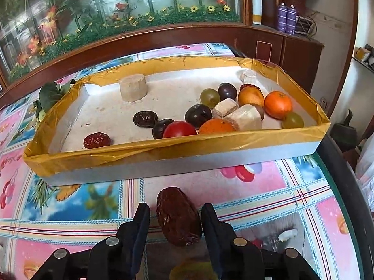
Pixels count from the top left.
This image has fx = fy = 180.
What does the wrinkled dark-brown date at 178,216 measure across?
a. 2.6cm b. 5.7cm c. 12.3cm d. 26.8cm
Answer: a
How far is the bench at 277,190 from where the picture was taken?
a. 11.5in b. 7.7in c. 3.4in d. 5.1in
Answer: d
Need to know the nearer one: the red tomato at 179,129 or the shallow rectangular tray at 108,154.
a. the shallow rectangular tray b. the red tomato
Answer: a
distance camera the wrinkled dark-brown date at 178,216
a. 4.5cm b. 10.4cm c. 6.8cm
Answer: b
